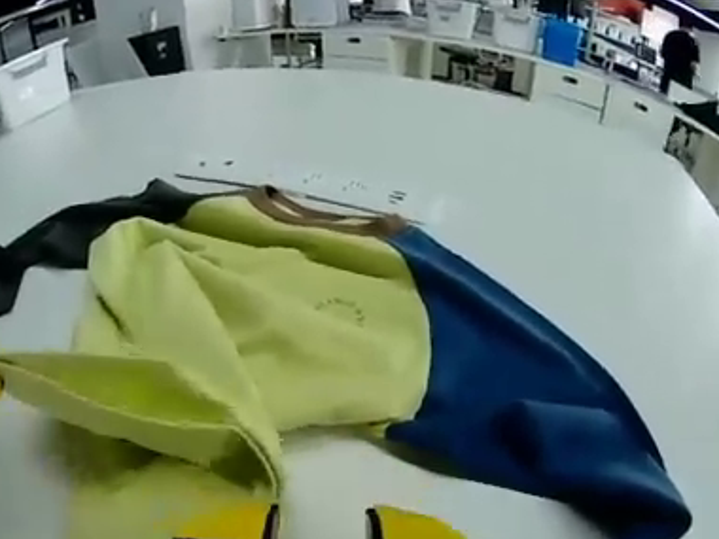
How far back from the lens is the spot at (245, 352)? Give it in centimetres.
22.1 centimetres.
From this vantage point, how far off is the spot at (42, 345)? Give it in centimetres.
It's roughly 21.9 centimetres from the lens.
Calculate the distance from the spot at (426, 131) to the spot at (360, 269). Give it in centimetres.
I get 34.0 centimetres.
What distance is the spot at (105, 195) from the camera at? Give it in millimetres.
That's 397 millimetres.
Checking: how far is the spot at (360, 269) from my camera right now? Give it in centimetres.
28.4 centimetres, roughly.
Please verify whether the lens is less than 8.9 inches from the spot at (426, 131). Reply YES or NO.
NO
